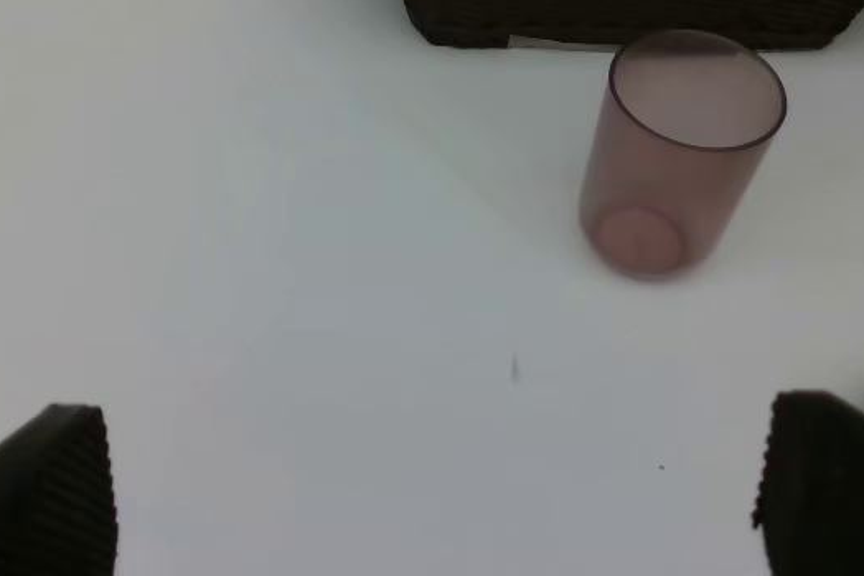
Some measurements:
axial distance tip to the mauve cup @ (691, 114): 0.30m.
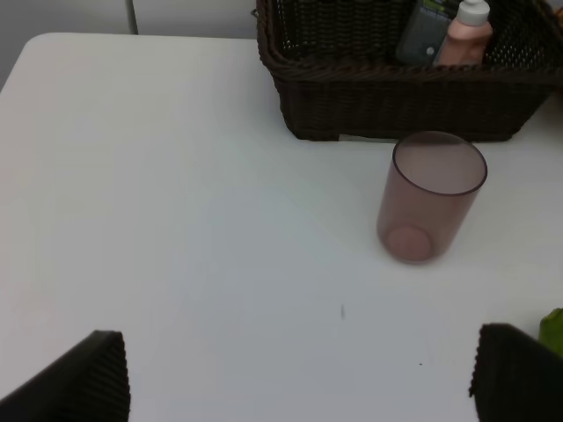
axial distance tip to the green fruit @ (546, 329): 0.22m.
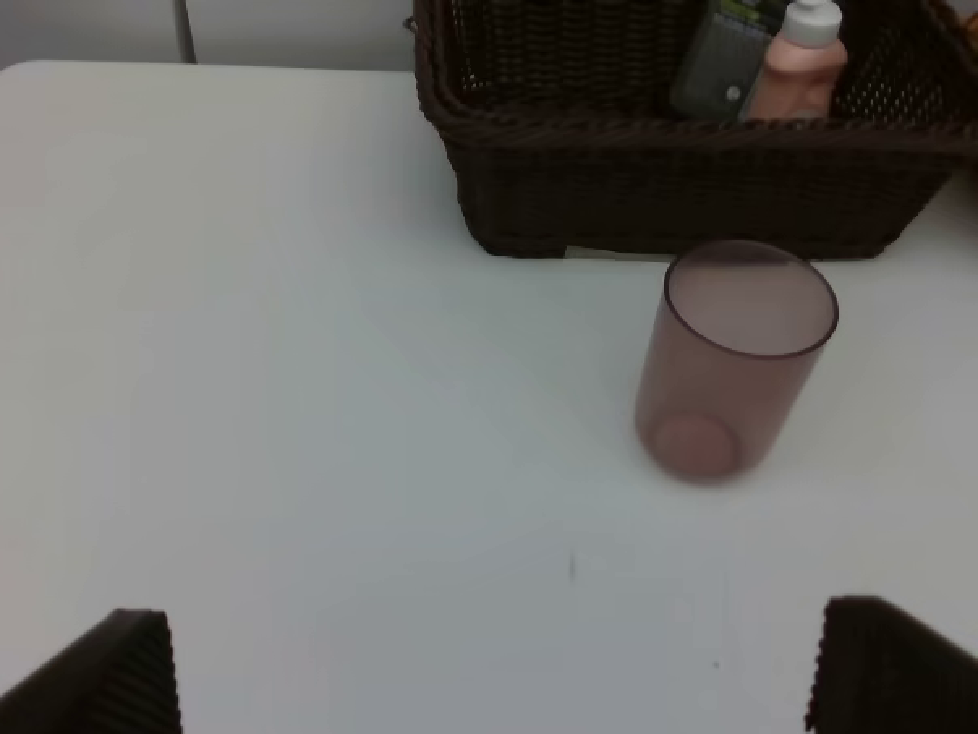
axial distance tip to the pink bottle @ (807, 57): 0.41m.
